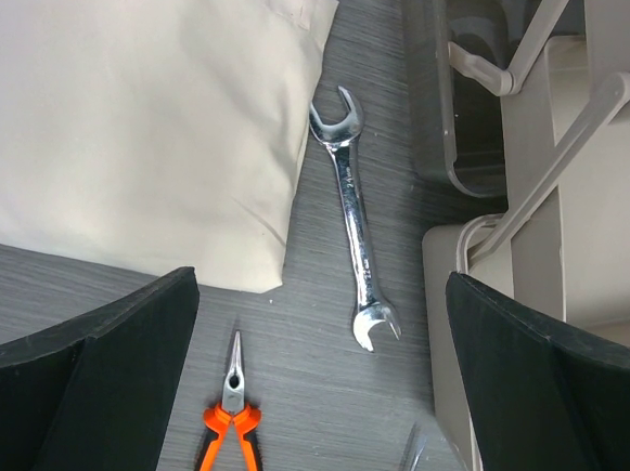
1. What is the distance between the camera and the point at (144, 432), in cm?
10.8 cm.
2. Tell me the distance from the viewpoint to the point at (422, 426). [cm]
38.8 cm.
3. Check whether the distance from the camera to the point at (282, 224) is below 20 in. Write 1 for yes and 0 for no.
1
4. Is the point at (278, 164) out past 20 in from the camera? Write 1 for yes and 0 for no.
0
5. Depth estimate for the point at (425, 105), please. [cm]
30.1 cm.
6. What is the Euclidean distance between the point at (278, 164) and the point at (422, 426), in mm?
270 mm.
